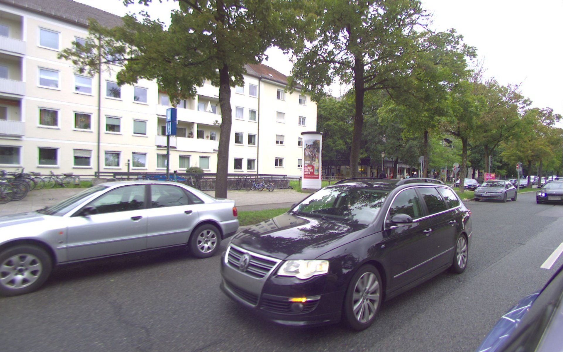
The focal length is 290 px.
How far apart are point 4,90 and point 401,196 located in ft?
90.4

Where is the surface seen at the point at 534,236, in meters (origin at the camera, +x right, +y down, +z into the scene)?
(6.42, 1.54, 7.29)

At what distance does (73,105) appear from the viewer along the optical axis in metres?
23.5

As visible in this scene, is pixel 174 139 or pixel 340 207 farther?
pixel 174 139

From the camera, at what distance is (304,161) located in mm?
19837

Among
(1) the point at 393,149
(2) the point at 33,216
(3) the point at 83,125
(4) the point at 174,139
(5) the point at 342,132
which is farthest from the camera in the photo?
(5) the point at 342,132

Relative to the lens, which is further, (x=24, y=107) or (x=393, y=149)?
(x=393, y=149)

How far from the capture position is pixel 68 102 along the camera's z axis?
76.3 feet

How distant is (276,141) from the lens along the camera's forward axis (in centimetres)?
3799

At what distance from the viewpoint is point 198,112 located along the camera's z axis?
100 ft

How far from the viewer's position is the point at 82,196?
5284 mm

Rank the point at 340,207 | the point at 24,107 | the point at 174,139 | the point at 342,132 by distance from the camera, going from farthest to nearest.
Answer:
the point at 342,132 → the point at 174,139 → the point at 24,107 → the point at 340,207

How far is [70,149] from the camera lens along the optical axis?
76.9 feet

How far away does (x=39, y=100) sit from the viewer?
72.5 ft

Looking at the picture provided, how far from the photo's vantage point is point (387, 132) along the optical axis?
43.1 meters

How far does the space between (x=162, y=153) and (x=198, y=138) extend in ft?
13.1

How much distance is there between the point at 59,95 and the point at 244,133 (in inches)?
701

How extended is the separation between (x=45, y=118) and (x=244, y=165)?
18.9 meters

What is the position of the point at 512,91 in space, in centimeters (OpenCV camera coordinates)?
(1594, -529, 1979)

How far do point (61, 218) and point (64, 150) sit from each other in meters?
23.8

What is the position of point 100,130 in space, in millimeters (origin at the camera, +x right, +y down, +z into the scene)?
(-15088, -3497, 24826)

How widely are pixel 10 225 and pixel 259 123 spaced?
32.9m
